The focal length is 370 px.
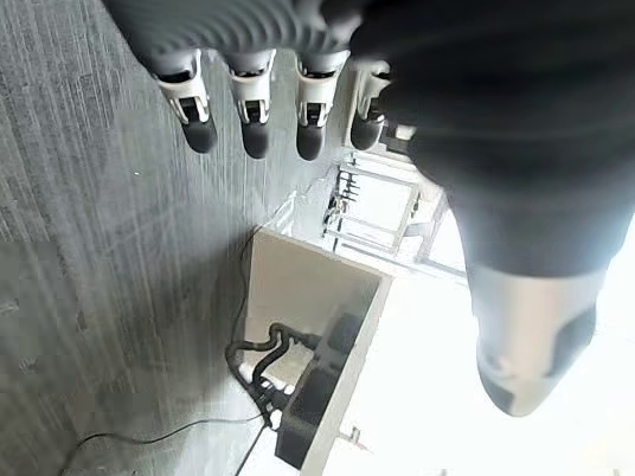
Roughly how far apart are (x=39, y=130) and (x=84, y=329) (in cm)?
55.5

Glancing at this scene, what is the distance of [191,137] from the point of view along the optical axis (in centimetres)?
16.9

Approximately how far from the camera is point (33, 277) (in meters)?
0.793

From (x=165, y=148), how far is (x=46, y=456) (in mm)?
952

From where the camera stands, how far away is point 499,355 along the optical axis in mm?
73

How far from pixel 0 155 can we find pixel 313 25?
2.668 feet

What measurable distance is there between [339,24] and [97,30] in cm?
87.6

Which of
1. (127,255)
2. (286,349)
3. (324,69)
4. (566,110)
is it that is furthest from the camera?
(286,349)

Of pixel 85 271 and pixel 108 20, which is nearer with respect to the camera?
pixel 108 20

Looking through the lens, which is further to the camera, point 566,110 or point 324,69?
point 324,69

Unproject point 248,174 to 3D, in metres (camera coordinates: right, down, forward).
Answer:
(-0.288, -0.261, 1.507)

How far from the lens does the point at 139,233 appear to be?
3.424 ft

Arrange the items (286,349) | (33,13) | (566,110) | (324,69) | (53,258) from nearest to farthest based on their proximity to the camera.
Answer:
1. (566,110)
2. (324,69)
3. (33,13)
4. (53,258)
5. (286,349)

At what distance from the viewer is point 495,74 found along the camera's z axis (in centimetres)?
4.8

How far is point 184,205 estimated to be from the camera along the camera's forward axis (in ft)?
3.886

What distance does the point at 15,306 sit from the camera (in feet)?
2.559

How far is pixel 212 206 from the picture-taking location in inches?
53.09

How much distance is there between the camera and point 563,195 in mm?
50

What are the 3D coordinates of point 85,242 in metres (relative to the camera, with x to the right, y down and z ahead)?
(-0.566, 0.010, 0.885)

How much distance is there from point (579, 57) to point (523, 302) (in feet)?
0.121

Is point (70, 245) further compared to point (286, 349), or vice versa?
point (286, 349)

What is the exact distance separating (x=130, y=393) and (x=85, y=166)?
35.30 inches

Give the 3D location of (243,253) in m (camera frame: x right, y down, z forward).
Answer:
(-0.361, 0.078, 1.756)
